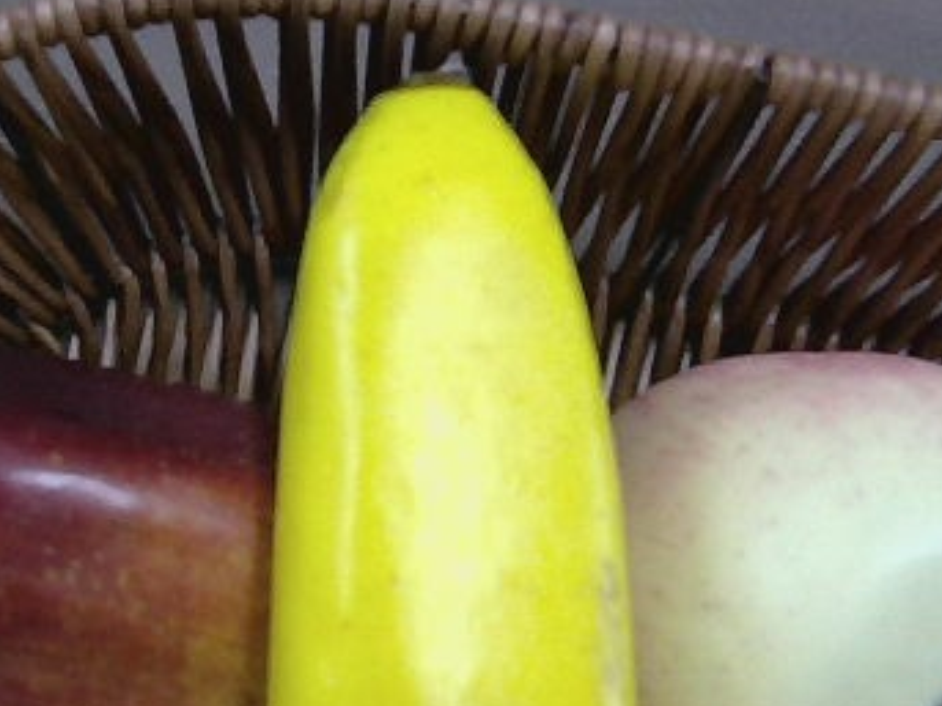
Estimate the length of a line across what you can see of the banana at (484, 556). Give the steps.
True span: about 3.8 cm
Opposite edges: (273, 556), (622, 556)
Apparent span = 622 - 273 = 349 px
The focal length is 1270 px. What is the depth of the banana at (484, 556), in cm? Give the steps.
Depth = focal length * true span / apparent span = 1270 * 3.8 / 349 = 13.8 cm
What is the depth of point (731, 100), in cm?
17.1
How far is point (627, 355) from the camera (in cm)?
21.0
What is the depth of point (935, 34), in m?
0.213
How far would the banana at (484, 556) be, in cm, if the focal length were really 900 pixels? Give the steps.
Depth = focal length * true span / apparent span = 900 * 3.8 / 349 = 9.8 cm
